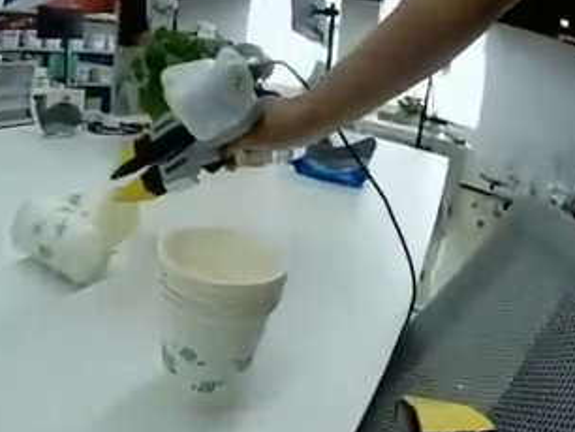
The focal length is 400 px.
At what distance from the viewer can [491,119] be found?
480.8 cm

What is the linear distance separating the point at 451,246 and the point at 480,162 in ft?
8.23

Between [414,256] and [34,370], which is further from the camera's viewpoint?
[414,256]

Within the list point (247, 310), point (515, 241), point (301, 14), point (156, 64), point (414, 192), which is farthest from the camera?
point (301, 14)

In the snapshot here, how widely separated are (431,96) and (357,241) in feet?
9.78

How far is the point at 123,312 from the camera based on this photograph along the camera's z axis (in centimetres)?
30.5

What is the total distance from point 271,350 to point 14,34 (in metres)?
5.45

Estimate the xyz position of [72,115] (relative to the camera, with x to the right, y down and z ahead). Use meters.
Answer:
(-0.583, -0.289, 0.962)

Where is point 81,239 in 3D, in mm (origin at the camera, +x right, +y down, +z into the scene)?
(-177, 20, 310)

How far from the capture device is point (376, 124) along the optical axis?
3648mm

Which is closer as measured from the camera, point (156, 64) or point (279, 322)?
point (279, 322)

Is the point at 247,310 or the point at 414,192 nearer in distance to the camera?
the point at 247,310

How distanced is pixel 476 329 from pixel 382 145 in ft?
4.99

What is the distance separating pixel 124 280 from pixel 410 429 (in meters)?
0.32

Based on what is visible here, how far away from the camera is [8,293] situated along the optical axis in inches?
11.08

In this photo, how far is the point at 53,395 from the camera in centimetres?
20.1

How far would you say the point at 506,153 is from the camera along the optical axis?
15.506ft

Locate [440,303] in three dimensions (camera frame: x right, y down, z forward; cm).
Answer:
(15.6, 8.3, 37.0)

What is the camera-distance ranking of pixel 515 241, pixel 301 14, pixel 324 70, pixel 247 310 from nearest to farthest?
1. pixel 247 310
2. pixel 515 241
3. pixel 301 14
4. pixel 324 70

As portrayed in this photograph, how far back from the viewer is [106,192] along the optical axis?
38.2cm

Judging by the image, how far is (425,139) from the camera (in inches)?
128.99

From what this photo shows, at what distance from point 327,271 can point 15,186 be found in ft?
1.63

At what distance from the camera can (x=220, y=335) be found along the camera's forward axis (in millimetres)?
195
